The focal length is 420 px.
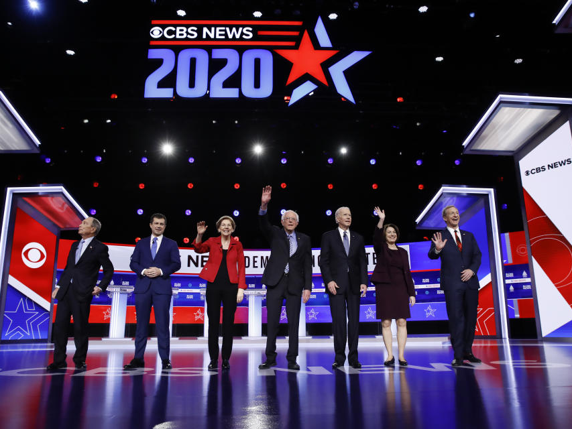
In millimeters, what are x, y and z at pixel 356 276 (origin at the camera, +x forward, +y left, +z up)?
(3900, -652, -574)

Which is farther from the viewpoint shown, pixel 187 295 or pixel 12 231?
pixel 187 295

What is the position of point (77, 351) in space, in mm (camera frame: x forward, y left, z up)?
(3744, 1860, -1223)

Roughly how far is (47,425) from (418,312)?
10666 mm

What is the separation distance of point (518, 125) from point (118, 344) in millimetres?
7295

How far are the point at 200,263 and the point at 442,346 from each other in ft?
21.1

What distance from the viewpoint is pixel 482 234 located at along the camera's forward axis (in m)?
8.75

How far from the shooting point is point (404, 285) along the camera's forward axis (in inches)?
159

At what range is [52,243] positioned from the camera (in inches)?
332

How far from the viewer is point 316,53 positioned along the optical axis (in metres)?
8.06

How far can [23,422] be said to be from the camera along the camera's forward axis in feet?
5.54

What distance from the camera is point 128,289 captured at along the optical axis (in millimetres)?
7516

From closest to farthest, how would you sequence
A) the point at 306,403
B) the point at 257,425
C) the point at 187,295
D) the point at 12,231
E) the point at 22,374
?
the point at 257,425 < the point at 306,403 < the point at 22,374 < the point at 12,231 < the point at 187,295

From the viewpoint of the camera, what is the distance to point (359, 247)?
4.00 meters

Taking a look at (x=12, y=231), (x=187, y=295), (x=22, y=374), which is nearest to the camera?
(x=22, y=374)

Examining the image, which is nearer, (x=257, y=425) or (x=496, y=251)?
(x=257, y=425)

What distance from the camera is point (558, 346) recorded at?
18.6ft

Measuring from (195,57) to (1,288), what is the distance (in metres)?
5.41

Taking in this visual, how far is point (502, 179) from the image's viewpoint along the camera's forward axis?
1033 centimetres

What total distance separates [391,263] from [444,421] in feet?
7.89

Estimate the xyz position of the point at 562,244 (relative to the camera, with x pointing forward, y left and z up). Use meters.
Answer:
(6.46, -4.23, -0.47)

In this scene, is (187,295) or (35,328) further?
(187,295)

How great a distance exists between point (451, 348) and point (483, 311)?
3368 mm
